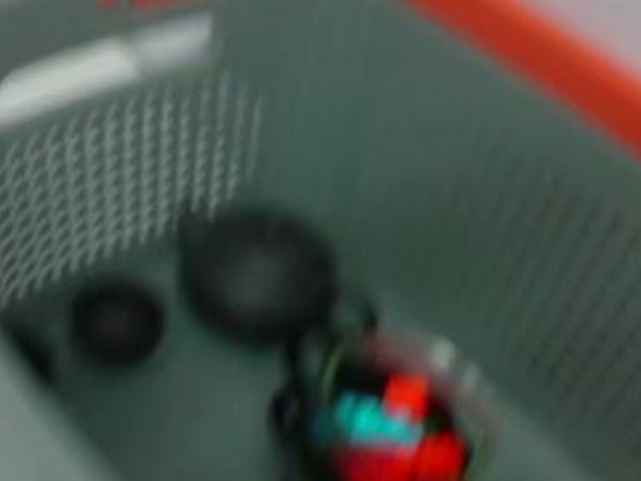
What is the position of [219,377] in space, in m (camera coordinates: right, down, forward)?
(-0.050, 0.068, 0.519)

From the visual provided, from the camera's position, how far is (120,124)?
1.584 feet

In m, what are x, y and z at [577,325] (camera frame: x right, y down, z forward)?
(0.116, 0.039, 0.489)

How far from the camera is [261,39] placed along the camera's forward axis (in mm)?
502

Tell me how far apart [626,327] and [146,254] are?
0.797 feet

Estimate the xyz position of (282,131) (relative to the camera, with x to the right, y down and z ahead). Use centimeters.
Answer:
(-2.0, -5.7, 54.8)

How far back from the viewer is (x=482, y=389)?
542mm

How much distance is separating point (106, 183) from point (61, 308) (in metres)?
0.07

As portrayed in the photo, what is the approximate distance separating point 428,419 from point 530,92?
142 mm

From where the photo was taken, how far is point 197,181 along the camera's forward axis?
0.54 metres

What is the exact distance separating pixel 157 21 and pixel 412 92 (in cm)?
12.3

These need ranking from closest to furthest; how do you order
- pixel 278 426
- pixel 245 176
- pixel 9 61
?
pixel 9 61, pixel 278 426, pixel 245 176

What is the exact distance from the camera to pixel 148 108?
1.601ft

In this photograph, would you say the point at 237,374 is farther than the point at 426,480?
Yes

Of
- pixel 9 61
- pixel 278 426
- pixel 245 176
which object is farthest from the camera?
pixel 245 176

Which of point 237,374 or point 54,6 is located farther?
point 237,374

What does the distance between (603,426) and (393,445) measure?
132 mm

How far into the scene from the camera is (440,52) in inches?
18.73

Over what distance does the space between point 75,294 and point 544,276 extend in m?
0.23

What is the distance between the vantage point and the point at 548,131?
1.482 feet

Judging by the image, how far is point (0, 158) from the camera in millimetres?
444

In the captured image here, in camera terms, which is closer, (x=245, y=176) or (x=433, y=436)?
(x=433, y=436)

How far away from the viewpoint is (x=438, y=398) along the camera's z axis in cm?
44.9
